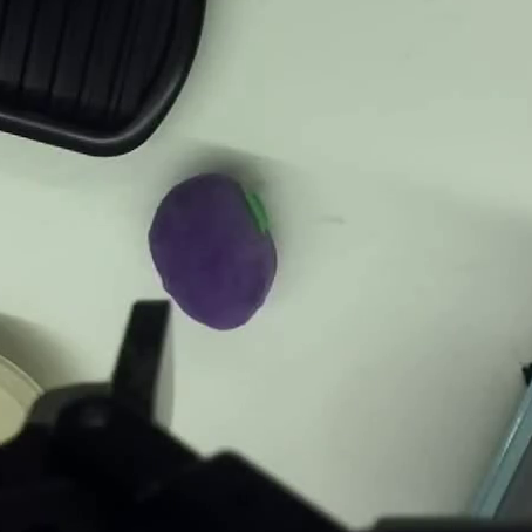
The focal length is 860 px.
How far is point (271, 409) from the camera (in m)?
0.536
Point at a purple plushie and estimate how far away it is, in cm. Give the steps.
Pixel: (209, 230)
Opposite edges: (186, 181), (243, 323)
Apparent size = √((243 − 186)² + (323 − 181)²) = 153 px
True size ≈ 8.4 cm
Distance = focal length × true size / apparent size = 860 × 8.4 / 153 = 47.2 cm
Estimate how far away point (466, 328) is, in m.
0.516
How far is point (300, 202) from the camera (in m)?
0.506
